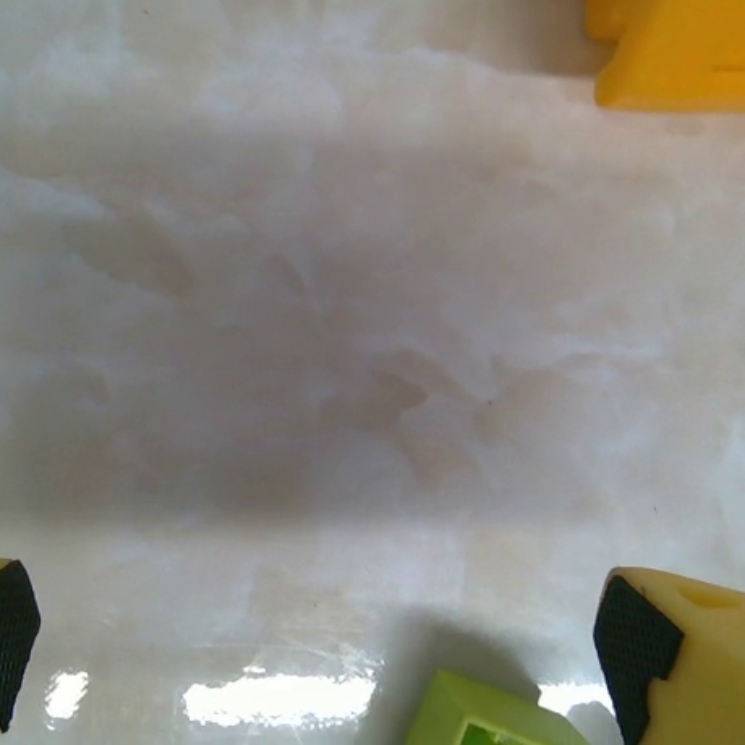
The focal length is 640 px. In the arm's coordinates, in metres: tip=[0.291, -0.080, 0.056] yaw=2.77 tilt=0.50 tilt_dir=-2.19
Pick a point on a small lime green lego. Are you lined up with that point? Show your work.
Small lime green lego: at (465, 713)
Going straight down, the gripper lands at: (284, 524)
Offset right in the picture ≈ 0.032 m
Offset up in the picture ≈ -0.030 m
Picture right, in the arm's axes = (cos(yaw), sin(yaw)) = (cos(2.77), sin(2.77)) = (-0.932, 0.363)
Picture up, in the arm's axes = (-sin(yaw), cos(yaw)) = (-0.363, -0.932)
Move = offset right · picture right + offset up · picture up = 0.032 · (-0.932, 0.363) + (-0.030) · (-0.363, -0.932) = (-0.019, 0.040) m
Goal = tip + move = (0.291, -0.080) + (-0.019, 0.040) = (0.272, -0.040) m
Distance to move = √((-0.019)² + 0.040²) = 0.044 m
Lined up (within 0.02 m)? 0.044 ≥ 0.02, so no
